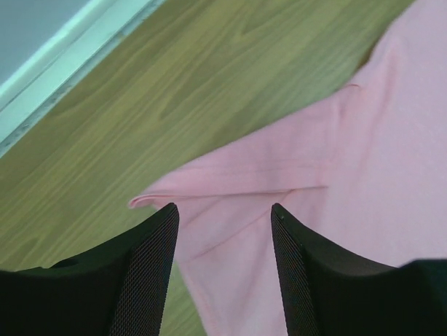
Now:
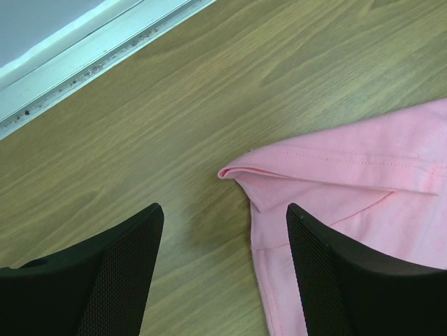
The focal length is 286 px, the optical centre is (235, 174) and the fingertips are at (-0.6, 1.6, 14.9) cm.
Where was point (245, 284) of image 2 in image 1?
[180, 294]
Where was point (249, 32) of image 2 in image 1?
[141, 75]
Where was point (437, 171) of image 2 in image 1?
[323, 166]
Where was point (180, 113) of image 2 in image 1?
[96, 156]
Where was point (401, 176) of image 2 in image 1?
[291, 177]
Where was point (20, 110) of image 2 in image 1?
out of view
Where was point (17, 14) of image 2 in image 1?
out of view
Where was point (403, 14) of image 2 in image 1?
[272, 33]
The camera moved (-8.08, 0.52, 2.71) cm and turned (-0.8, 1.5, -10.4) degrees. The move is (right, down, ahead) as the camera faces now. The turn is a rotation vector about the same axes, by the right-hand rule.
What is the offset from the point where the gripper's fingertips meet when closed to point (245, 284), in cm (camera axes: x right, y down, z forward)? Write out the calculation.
In image 1: (180, 294)
Lens distortion: small
Corrected for the turn = (180, 294) rotated by (0.8, -1.5, 10.4) degrees = (152, 278)
Shift in x = 152 - 245 = -93 px
Pixels from centre = 152 - 235 = -83 px
Depth = (focal length · move right - pixels from centre · move ahead) / shift = (286 · (-8.08) - (-83) · 2.71) / (-93) = (-2310.88 - (-224.93)) / (-93) = -2085.95 / (-93) = 22.4 cm
Right of the camera = (x - centre x) · depth / focal length = (245 - 235) · 22.4 / 286 = 0.8 cm
Down from the camera = (y - centre y) · depth / focal length = (284 - 174) · 22.4 / 286 = 8.6 cm
From the fingertips = (right, down, depth) - fingertips = (0.8, 8.6, 22.4) - (-0.6, 1.6, 14.9) = (1.4, 7.0, 7.5) cm
Between the fingers? no
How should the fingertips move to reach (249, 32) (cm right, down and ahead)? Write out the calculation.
In image 1: (141, 75)
Lens distortion: small
Corrected for the turn = (141, 75) rotated by (0.8, -1.5, 10.4) degrees = (152, 53)
Shift in x = 152 - 249 = -97 px
Pixels from centre = 152 - 235 = -83 px
Depth = (focal length · move right - pixels from centre · move ahead) / shift = (286 · (-8.08) - (-83) · 2.71) / (-97) = (-2310.88 - (-224.93)) / (-97) = -2085.95 / (-97) = 21.5 cm
Right of the camera = (x - centre x) · depth / focal length = (249 - 235) · 21.5 / 286 = 1.1 cm
Down from the camera = (y - centre y) · depth / focal length = (32 - 174) · 21.5 / 286 = -10.7 cm
From the fingertips = (right, down, depth) - fingertips = (1.1, -10.7, 21.5) - (-0.6, 1.6, 14.9) = (1.7, -12.3, 6.6) cm
Between the fingers? no
